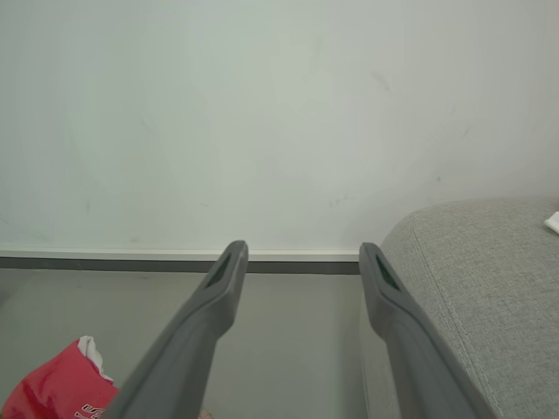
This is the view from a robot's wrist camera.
Prompt: Camera-to-surface at (545, 149) range in centimeters? Leave out the unit.
Response: 47.3

Prompt: At what distance from the camera does the surface at (324, 34) appear in centimeters? Leave out the unit.
Response: 44.8

Prompt: Along the optical axis, what's the offset from the surface at (183, 319) to the surface at (484, 134) in centimeters? Leave out the unit.
Response: 40.3

Prompt: Distance from camera to the surface at (133, 248): does it exceed 100 centimeters?
Response: No

